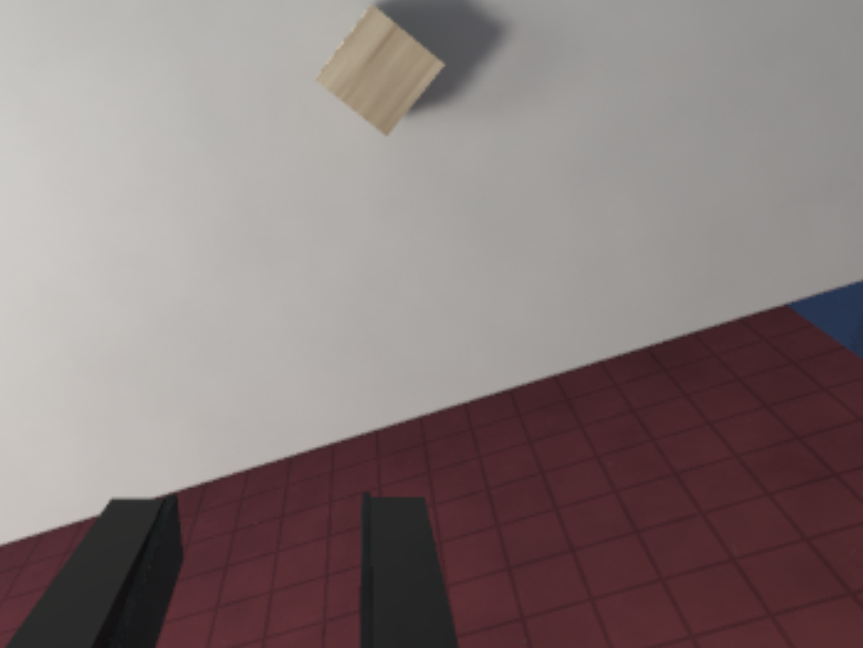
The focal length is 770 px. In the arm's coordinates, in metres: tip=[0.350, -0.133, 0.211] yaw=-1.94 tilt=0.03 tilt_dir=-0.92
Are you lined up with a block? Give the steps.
Block: at (379, 70)
Going straight down, the gripper lands at: (334, 140)
Error right in the image ~ 0.020 m
Error up in the image ~ 0.035 m
Image right, in the arm's axes = (cos(yaw), sin(yaw)) = (cos(-1.94), sin(-1.94)) = (-0.361, -0.933)
Image up, in the arm's axes = (-sin(yaw), cos(yaw)) = (0.933, -0.361)
Move = error right * image right + error up * image up = 0.020 * (-0.361, -0.933) + 0.035 * (0.933, -0.361) = (0.025, -0.031) m
New position = tip + move = (0.350, -0.133) + (0.025, -0.031) = (0.375, -0.164) m
Distance to move = sqrt(0.025**2 + (-0.031)**2) = 0.040 m
Lined up (within 0.02 m)? 0.040 >= 0.02, so no
